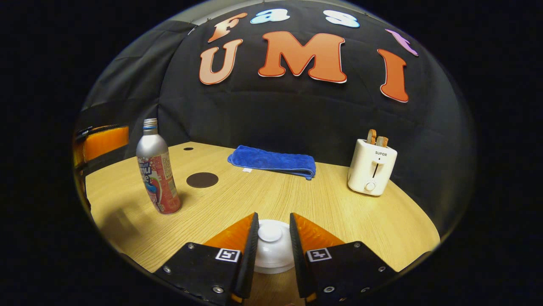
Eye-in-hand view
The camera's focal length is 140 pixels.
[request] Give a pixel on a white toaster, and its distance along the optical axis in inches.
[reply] (372, 166), 12in
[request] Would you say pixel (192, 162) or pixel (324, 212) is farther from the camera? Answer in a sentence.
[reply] Of pixel (192, 162) and pixel (324, 212), the one sitting further away is pixel (192, 162).
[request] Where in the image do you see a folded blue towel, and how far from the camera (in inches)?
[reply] (273, 160), 21in
